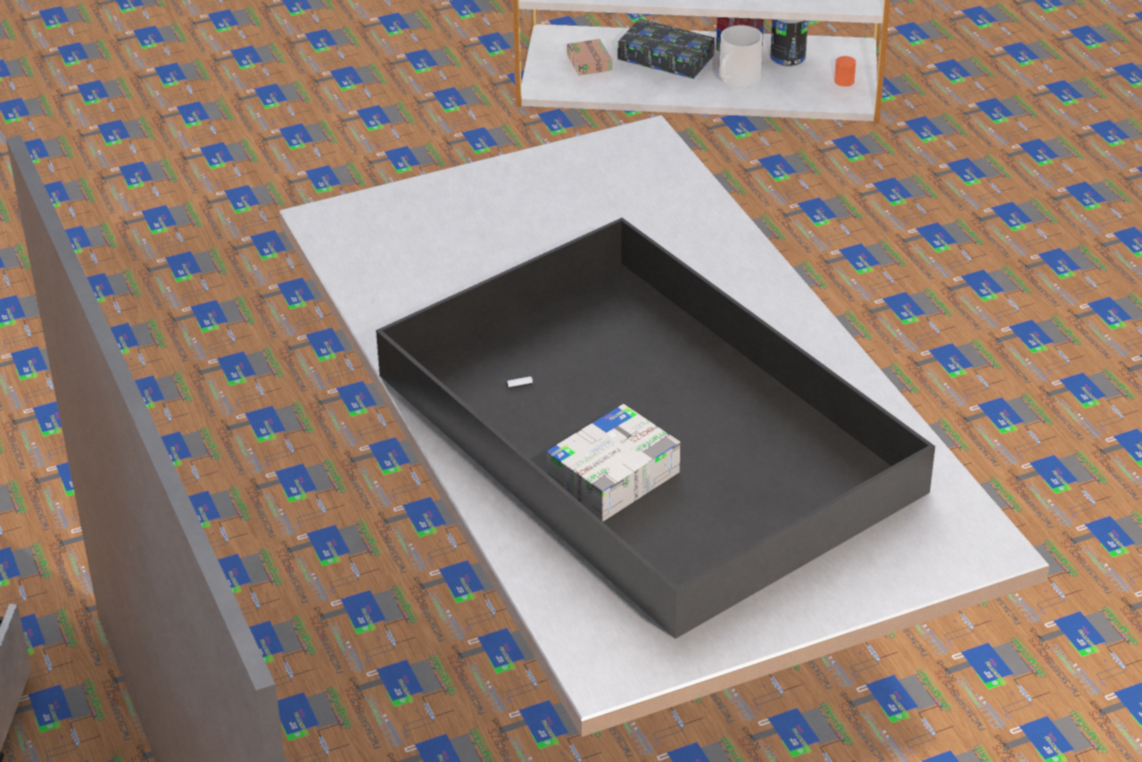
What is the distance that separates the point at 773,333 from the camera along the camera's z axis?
295.7cm

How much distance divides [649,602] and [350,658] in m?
1.004

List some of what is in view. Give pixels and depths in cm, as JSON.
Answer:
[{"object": "box", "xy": [614, 461], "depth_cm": 280.0}]

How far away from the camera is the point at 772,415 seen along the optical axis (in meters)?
2.942

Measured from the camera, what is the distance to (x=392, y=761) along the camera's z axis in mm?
3393

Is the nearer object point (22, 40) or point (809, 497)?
point (809, 497)

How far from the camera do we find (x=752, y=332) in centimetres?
299.7

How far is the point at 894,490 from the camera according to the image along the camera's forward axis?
2.776 metres

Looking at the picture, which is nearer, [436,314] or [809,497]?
[809,497]

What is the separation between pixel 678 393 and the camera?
2.976 metres

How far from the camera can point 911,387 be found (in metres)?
4.042

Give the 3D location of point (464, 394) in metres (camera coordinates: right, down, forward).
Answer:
(-0.136, 0.018, 2.978)

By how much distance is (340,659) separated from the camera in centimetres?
355.2

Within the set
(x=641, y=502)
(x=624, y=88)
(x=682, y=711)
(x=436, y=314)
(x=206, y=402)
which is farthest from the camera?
(x=624, y=88)

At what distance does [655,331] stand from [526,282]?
182 mm

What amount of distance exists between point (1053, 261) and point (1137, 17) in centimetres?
93.3

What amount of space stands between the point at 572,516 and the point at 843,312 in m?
1.582

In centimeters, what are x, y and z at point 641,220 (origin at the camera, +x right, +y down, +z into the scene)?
(9.8, -22.5, 327.6)
